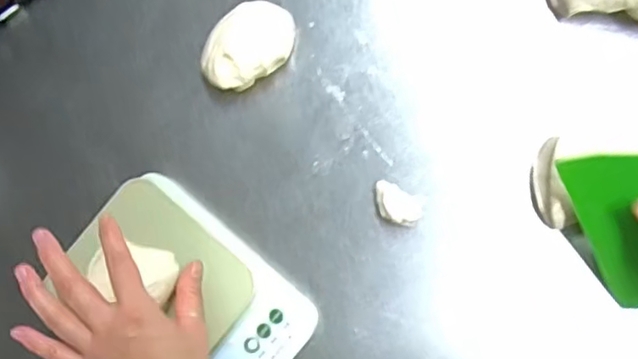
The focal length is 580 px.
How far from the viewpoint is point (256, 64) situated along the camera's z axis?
0.472 meters

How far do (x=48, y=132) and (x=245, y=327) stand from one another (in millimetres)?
279

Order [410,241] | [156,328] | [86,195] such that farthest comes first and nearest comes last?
[86,195] → [410,241] → [156,328]

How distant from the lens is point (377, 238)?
46.6 centimetres

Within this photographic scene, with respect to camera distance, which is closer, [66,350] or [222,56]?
[66,350]

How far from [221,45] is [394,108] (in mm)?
151

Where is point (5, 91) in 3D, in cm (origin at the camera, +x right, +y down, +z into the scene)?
(-30.1, -8.4, 55.7)

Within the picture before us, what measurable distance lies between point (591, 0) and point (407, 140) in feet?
0.570

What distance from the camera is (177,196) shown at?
468 millimetres

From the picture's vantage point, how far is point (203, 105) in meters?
0.503

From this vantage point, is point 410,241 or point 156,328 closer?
point 156,328

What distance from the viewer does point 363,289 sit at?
1.523 feet

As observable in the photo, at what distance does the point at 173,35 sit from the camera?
20.44 inches

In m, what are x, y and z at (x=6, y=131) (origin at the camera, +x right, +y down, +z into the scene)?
(-0.307, -0.047, 0.569)

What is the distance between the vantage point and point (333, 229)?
475 mm

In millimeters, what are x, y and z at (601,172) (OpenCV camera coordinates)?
(191, -5, 391)

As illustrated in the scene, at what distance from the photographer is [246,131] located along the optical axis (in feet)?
1.628

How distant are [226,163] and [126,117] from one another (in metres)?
0.110

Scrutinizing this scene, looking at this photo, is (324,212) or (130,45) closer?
(324,212)

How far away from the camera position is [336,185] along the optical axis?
47.8cm

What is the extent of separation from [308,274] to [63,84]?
297 mm

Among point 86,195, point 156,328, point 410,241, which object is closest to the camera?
point 156,328

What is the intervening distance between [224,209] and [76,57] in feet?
0.688
